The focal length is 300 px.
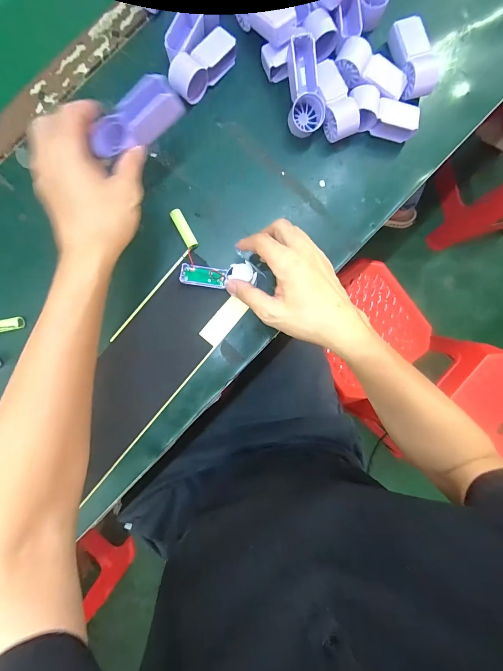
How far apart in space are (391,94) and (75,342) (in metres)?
0.464

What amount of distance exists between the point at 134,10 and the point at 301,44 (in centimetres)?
22.2

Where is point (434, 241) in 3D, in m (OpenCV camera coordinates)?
(0.702, -0.361, 1.165)

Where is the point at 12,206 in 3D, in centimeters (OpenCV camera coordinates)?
(-30.3, -16.4, 38.5)

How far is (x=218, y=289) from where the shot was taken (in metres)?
0.377

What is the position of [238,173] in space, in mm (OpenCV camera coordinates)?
(-18, -212, 396)

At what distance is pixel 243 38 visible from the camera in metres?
0.389

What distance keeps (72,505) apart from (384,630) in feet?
0.827

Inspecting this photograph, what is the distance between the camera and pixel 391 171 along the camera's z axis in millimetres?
406

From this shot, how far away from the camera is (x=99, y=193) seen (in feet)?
0.880

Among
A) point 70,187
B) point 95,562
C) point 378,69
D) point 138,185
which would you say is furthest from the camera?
point 95,562

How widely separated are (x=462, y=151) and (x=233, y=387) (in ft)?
4.392

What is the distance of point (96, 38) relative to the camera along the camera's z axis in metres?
0.383

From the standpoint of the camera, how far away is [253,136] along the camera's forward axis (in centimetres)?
39.7

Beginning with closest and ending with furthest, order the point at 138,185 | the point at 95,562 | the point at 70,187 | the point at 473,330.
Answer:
the point at 70,187 → the point at 138,185 → the point at 95,562 → the point at 473,330

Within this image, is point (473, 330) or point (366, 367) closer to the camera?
point (366, 367)

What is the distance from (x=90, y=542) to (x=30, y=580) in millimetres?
1028

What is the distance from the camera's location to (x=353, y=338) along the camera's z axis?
292mm

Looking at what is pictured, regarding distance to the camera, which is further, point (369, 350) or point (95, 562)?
point (95, 562)

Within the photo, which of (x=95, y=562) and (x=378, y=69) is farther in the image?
(x=95, y=562)

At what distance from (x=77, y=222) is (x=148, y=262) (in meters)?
0.135

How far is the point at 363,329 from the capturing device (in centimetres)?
29.4

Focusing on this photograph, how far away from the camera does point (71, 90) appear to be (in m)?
0.386
